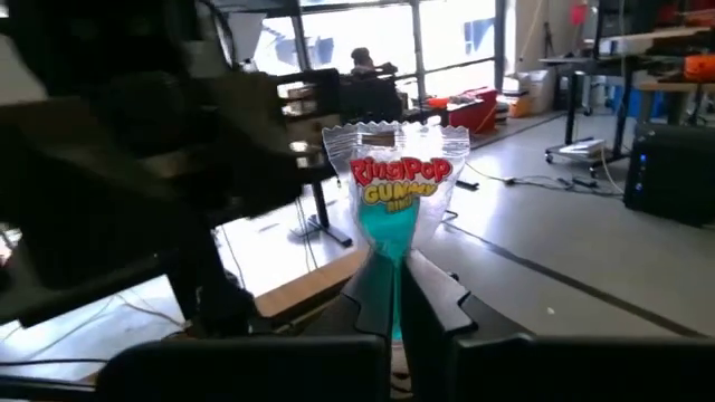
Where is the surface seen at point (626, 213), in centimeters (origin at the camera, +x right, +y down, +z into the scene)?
(189.9, 9.7, 261.4)

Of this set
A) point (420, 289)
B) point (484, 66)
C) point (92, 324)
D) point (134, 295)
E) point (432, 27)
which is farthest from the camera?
point (484, 66)

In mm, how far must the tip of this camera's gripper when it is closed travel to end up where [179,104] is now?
114

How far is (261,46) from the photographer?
352.0cm

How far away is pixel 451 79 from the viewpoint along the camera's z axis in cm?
497.6

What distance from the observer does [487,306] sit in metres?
0.07

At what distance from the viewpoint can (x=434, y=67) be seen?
15.601ft

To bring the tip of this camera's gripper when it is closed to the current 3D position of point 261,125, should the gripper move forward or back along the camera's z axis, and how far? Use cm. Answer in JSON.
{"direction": "forward", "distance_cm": 3.7}

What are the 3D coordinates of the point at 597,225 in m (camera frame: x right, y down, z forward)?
(1.631, 0.172, 2.531)

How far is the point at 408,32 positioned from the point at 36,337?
4.39 meters

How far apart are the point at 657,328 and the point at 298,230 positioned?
2373mm

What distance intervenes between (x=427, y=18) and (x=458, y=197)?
2548mm

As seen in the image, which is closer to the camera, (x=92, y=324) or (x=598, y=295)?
(x=598, y=295)

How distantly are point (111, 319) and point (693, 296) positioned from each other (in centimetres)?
329.8

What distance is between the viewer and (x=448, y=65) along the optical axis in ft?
16.04

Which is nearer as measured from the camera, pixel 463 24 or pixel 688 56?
pixel 688 56

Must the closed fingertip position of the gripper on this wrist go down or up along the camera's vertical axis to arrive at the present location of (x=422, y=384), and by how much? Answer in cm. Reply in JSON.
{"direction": "down", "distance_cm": 2.1}

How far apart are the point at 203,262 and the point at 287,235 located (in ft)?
8.05

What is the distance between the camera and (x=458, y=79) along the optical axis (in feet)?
16.54

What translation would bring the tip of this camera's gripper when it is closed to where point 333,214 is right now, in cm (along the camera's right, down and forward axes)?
(-28.3, 10.7, 308.1)

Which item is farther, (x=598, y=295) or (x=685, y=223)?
(x=685, y=223)

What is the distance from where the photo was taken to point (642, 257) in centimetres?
215.3

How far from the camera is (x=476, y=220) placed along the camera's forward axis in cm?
283.8

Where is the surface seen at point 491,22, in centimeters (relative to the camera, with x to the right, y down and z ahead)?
(176.8, -248.8, 505.2)

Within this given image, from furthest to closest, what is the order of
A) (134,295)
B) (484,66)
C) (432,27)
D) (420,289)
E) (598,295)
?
(484,66) → (432,27) → (134,295) → (598,295) → (420,289)

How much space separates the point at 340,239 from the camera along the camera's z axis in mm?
2778

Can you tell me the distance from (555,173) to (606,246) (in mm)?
1235
